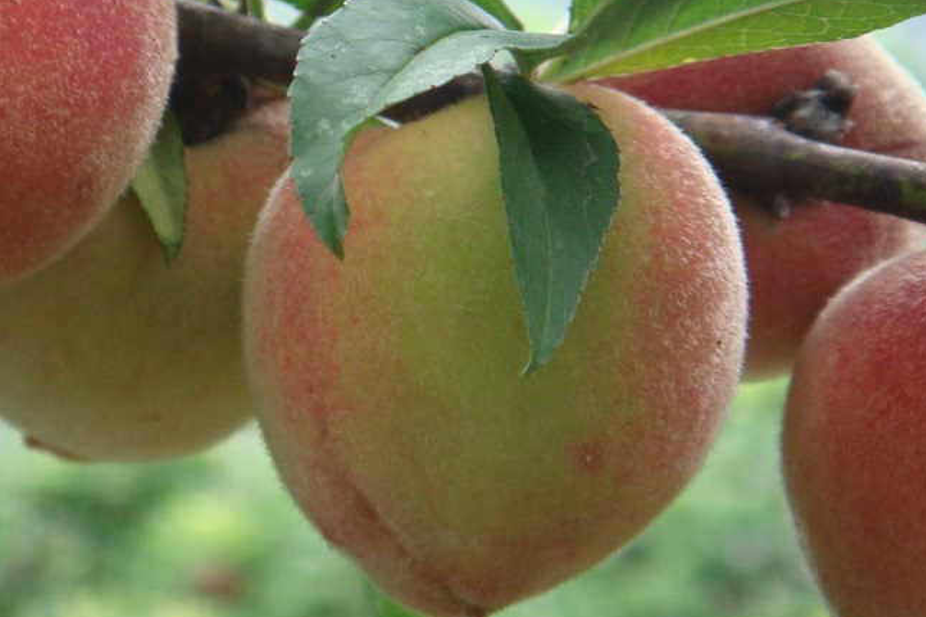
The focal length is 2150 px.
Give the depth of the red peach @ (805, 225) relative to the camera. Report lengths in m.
Estimated at 0.347 meters.

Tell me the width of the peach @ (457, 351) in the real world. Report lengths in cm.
I'd estimate 6.6 centimeters.

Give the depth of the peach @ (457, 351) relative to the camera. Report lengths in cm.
Its depth is about 27.1 centimeters.

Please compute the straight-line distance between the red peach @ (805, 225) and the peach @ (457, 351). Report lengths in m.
It comes to 0.097 meters.

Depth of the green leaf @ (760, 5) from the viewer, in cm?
30.1 centimeters or so.

